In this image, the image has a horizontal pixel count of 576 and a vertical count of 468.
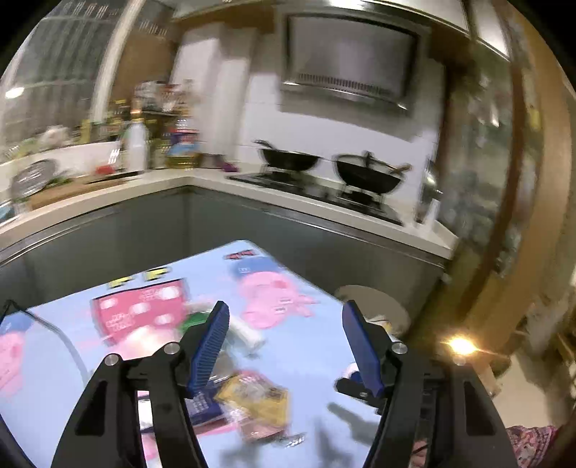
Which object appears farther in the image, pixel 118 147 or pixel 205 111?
pixel 205 111

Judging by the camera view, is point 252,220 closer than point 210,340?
No

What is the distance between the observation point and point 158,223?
0.810 meters

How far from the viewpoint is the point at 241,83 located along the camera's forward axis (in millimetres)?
1071

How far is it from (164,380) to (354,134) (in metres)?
1.321

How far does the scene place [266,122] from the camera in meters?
1.222

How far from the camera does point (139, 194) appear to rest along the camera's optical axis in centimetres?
65.6

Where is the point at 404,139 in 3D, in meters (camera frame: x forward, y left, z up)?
(1.007, -0.677, 0.614)

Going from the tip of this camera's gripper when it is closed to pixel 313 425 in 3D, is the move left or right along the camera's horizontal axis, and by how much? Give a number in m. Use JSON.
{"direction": "right", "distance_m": 0.040}

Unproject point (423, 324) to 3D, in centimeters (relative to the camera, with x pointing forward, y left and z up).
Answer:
(73.9, -57.3, -31.7)

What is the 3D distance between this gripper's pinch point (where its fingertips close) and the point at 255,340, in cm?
24.0

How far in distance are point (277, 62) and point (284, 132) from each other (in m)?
0.512

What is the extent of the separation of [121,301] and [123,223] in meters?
0.436

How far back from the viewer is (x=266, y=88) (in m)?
1.133

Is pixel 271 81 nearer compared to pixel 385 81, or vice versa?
pixel 385 81

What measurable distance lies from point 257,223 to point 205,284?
47.3 cm

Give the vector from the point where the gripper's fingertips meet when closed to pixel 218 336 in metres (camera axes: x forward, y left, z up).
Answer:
(-0.026, 0.034, -0.011)

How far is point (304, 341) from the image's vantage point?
0.365m

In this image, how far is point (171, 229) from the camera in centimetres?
90.0

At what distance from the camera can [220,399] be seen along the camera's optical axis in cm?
19.7

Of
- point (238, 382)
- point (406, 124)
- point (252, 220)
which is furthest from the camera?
point (406, 124)

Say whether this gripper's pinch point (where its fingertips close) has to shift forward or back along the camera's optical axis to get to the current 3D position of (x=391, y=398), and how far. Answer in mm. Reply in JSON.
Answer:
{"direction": "back", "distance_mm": 77}

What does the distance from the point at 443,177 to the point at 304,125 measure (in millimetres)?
842

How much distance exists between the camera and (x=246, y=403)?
19.7cm

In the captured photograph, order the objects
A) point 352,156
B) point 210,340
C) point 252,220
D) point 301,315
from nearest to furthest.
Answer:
1. point 210,340
2. point 301,315
3. point 352,156
4. point 252,220

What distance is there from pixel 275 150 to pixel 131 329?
81.7 cm

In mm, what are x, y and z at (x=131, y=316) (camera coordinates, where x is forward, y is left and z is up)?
(310, 273, -123)
